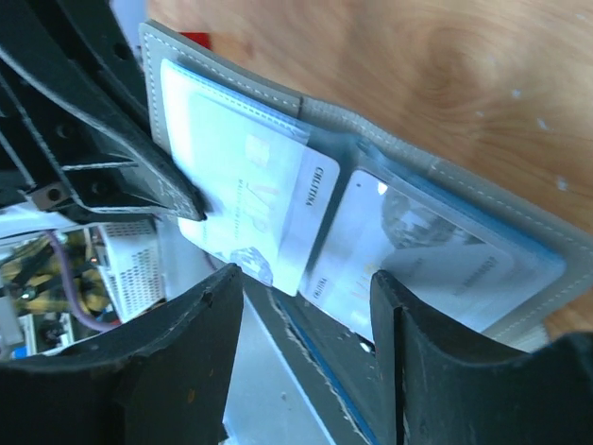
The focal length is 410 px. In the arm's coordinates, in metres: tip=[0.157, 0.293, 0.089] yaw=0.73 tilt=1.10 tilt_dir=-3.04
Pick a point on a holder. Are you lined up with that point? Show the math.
Holder: at (492, 198)
Where the gripper would land if it went straight down: (322, 269)
Error right in the picture ≈ 0.053 m
Error up in the picture ≈ 0.035 m
Picture right, in the arm's axes = (cos(yaw), sin(yaw)) = (cos(0.73), sin(0.73)) = (0.745, 0.667)
Picture up, in the arm's axes = (-sin(yaw), cos(yaw)) = (-0.667, 0.745)
Move = error right × picture right + error up × picture up = 0.053 × (0.745, 0.667) + 0.035 × (-0.667, 0.745) = (0.016, 0.061) m
Target = tip + move = (0.157, 0.293) + (0.016, 0.061) = (0.173, 0.354) m
Length of the move = √(0.016² + 0.061²) = 0.063 m
Lined up (within 0.02 m)? 0.063 ≥ 0.02, so no
